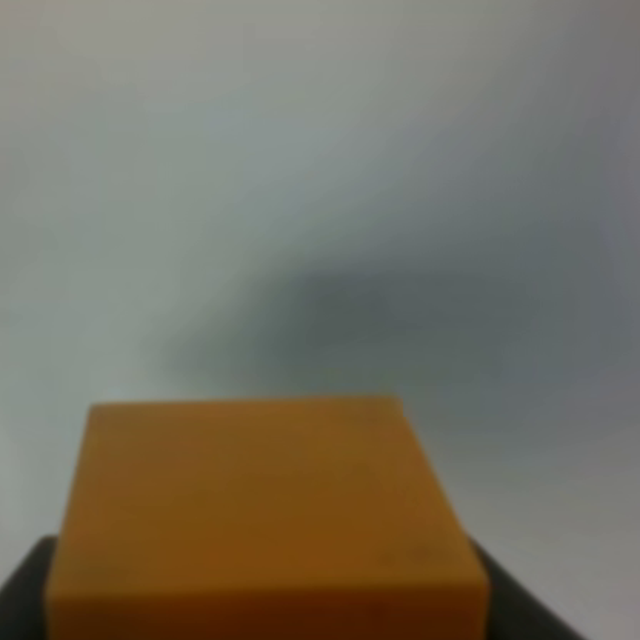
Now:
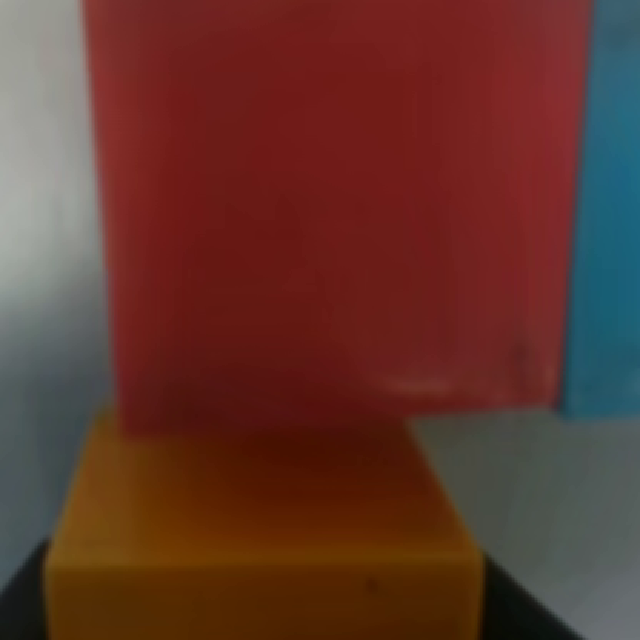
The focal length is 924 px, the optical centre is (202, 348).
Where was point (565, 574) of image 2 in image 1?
out of view
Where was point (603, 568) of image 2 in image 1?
out of view
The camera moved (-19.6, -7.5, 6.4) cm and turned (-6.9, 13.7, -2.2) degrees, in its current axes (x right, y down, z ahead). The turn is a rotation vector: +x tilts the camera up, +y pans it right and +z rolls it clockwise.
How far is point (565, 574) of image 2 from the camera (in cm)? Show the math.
Same point in image 1: out of view, so can't triangulate
Depth ≈ 13.1 cm
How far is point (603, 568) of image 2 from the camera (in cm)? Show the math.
Same point in image 1: out of view, so can't triangulate
Depth ≈ 13.1 cm
